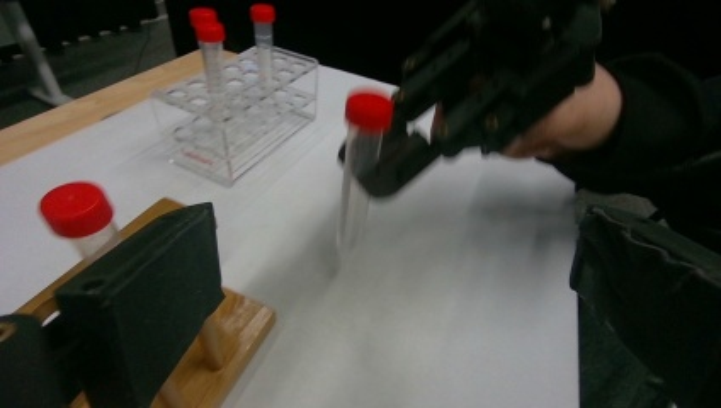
measured depth of the held tube at (363, 170) ... 183 mm
the spot at pixel (271, 60)/the spot at pixel (90, 184) farther from lens ... the spot at pixel (271, 60)
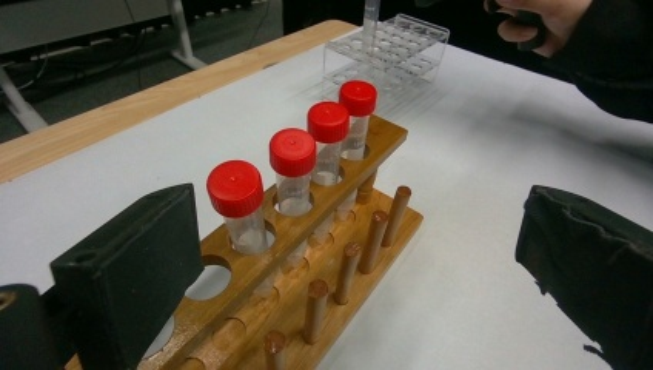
measured depth of the wooden rack at (324, 255) ... 242 mm
the spot at pixel (606, 33)/the spot at pixel (375, 312) farther from lens ... the spot at pixel (606, 33)
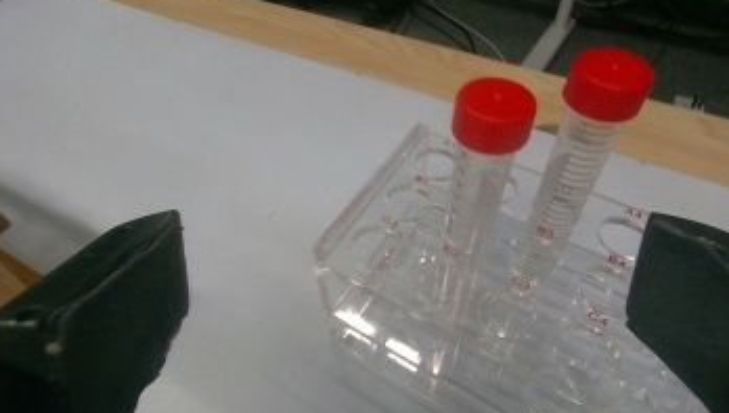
measured depth of the spot at pixel (97, 246) ... 71 mm
the spot at pixel (273, 103)/the spot at pixel (650, 40) farther from lens ... the spot at pixel (650, 40)
